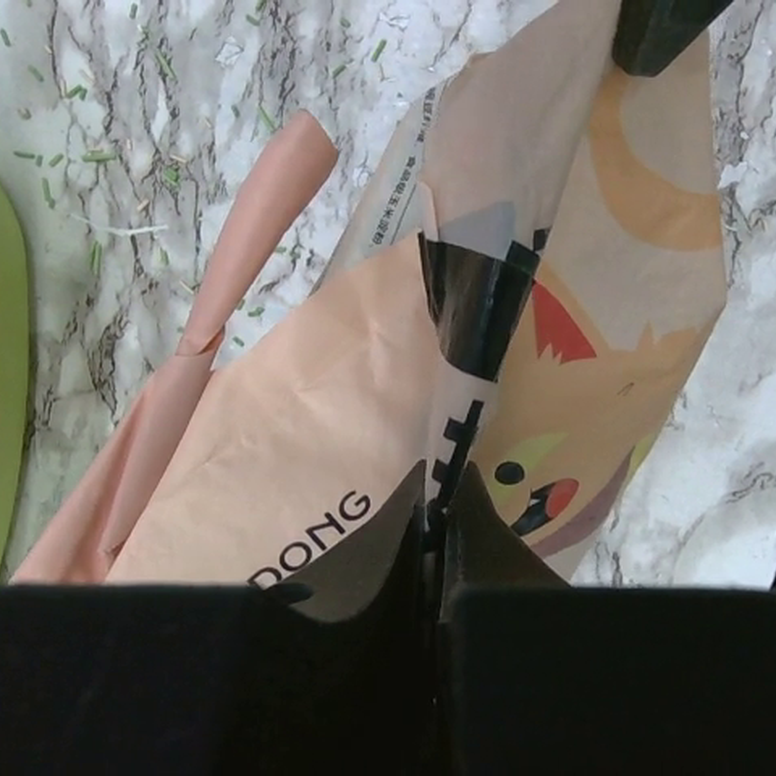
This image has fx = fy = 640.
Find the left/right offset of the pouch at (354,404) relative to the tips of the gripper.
Approximately 20mm left.

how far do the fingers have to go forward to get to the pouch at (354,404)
Approximately 13mm.

